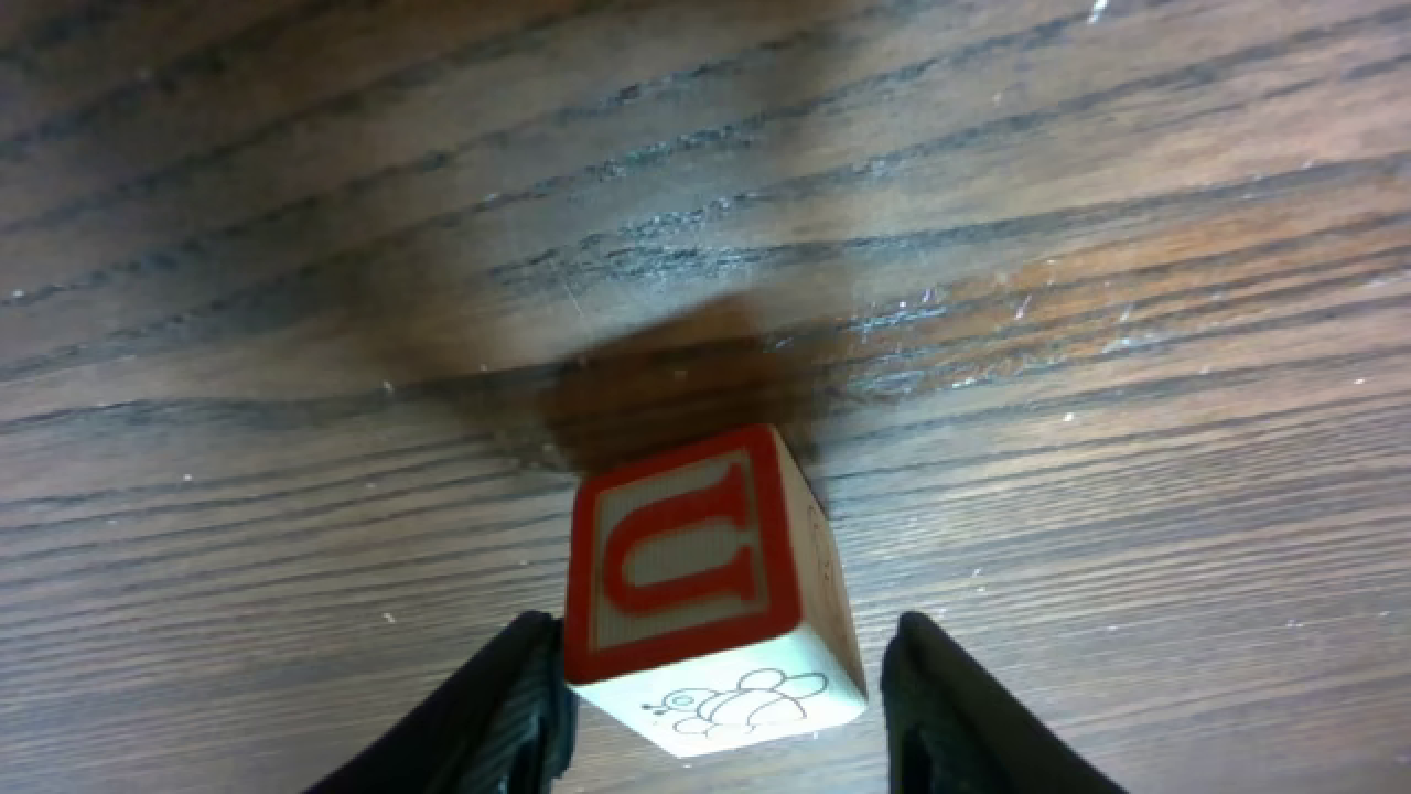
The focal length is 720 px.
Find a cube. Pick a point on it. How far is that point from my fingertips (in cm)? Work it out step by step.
Where the fingertips would meet: pixel (701, 651), depth ≈ 9.5 cm
Cube: pixel (713, 653), depth ≈ 7.9 cm
Forward = object depth - fingertip depth = 7.9 - 9.5 = -1.6 cm
Right of the fingertips ≈ 0.1 cm
Down from the fingertips ≈ -0.5 cm
Straight-line distance = sqrt(forward^2 + right^2 + down^2) = sqrt((-1.6)^2 + 0.1^2 + (-0.5)^2) = 1.7 cm
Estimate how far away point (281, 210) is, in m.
0.069
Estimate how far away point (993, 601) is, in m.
0.137
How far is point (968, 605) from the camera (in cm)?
13.8
